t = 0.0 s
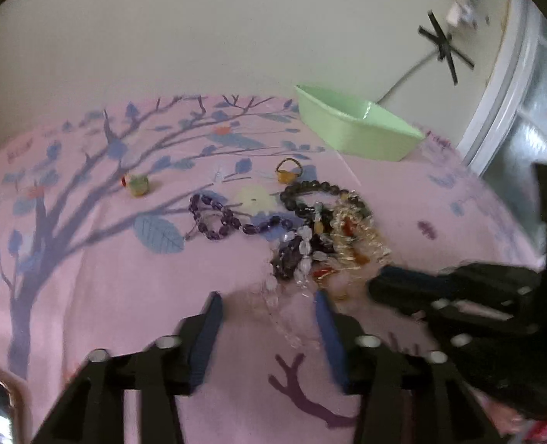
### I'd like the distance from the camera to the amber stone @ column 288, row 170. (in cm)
Around 22.9cm.

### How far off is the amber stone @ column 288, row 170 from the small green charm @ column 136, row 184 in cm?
Approximately 14.1cm.

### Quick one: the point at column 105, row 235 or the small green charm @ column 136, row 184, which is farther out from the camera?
The small green charm @ column 136, row 184, I'd say.

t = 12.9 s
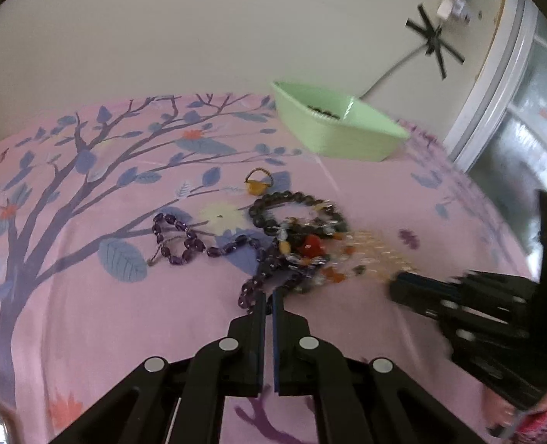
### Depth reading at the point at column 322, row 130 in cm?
Somewhere near 24.2cm.

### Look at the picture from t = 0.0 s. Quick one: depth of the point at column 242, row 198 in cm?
It's about 18.7cm away.

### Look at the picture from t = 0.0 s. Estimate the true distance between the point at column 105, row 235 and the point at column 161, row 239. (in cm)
Estimated: 4.5cm.

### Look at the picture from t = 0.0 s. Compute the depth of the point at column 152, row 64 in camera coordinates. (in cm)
Depth: 27.3cm.

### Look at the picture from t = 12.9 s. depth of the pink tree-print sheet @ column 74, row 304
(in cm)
Maybe 10.1cm.

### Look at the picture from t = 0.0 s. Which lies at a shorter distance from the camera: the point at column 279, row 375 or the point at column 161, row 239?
The point at column 279, row 375 is nearer.

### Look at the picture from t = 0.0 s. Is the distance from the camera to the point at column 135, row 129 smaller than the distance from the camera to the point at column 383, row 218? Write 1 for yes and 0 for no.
0

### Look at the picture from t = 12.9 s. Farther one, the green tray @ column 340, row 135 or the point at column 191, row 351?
The green tray @ column 340, row 135 lies farther out.

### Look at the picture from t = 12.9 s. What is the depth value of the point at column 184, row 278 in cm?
13.5cm.

